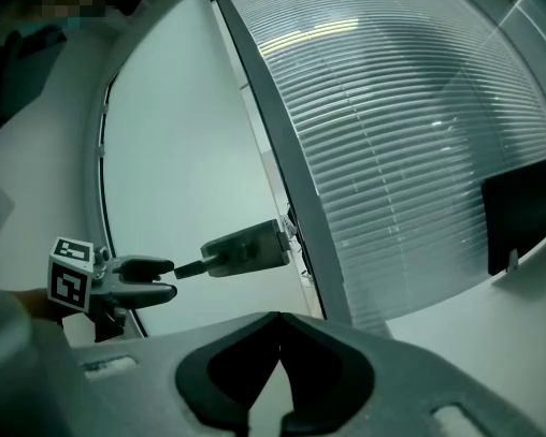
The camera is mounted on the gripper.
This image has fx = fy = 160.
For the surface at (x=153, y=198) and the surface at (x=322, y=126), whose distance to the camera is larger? The surface at (x=153, y=198).
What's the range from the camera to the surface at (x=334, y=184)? 32.8 centimeters.
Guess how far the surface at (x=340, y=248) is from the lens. 32.8 centimeters.
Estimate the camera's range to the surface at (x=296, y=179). 34.6 centimeters.
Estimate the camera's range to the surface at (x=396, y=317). 27.8 centimeters.
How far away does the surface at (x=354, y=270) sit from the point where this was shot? 32.0 centimeters.
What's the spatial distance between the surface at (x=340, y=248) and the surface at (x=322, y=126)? 27.6 centimeters.
